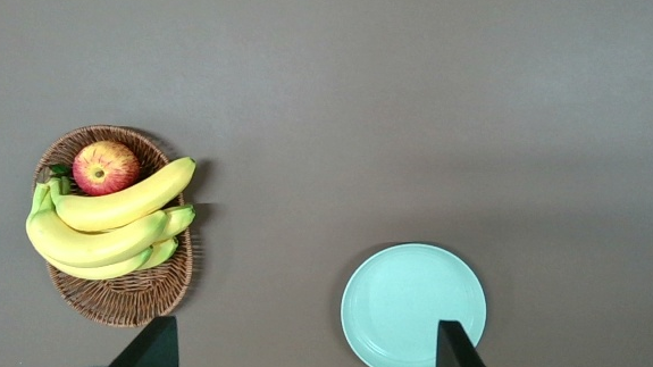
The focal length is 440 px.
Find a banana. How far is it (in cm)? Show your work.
Position in the image: (91, 214)
Edges: (57, 212), (186, 184)
Size in pixels = √((186 − 57)² + (212 − 184)²) = 132 px
True size ≈ 16.1 cm
Depth = focal length × true size ÷ size in pixels = 440 × 16.1 ÷ 132 = 53.7 cm
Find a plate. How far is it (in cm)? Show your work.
Position in the image: (412, 286)
Edges: (353, 351), (468, 268)
Size in pixels = √((468 − 353)² + (351 − 268)²) = 142 px
True size ≈ 19.9 cm
Depth = focal length × true size ÷ size in pixels = 440 × 19.9 ÷ 142 = 61.7 cm
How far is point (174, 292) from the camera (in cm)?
61.1
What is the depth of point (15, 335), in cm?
65.1
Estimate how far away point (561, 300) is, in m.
0.62
